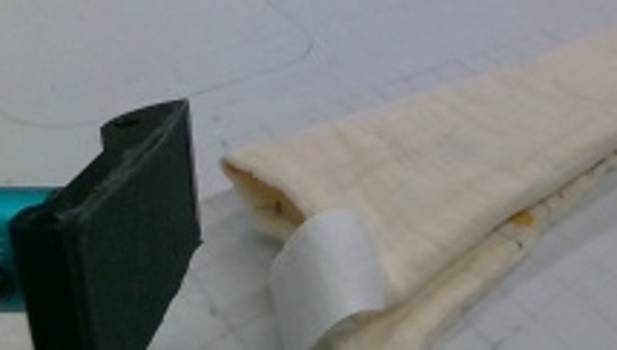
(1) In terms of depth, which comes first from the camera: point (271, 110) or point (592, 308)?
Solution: Point (592, 308).
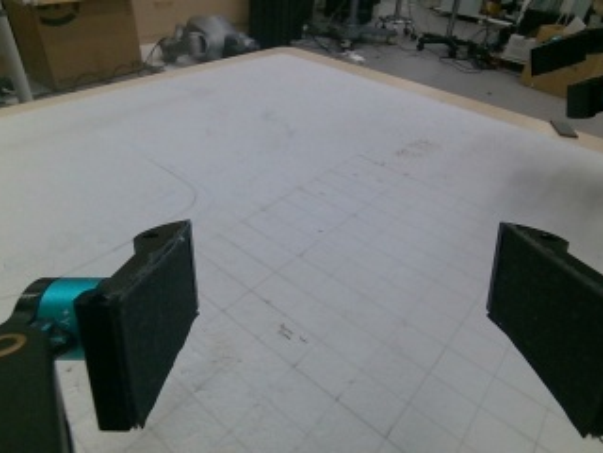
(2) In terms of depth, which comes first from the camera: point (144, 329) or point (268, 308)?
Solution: Point (144, 329).
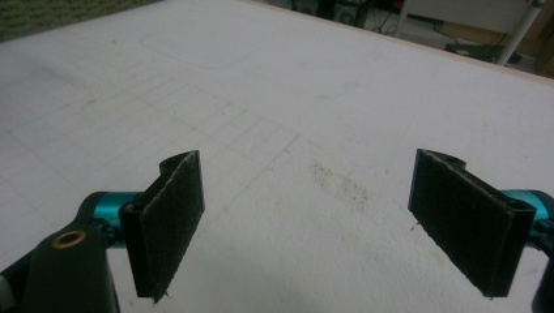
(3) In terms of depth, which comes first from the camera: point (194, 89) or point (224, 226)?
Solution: Point (224, 226).
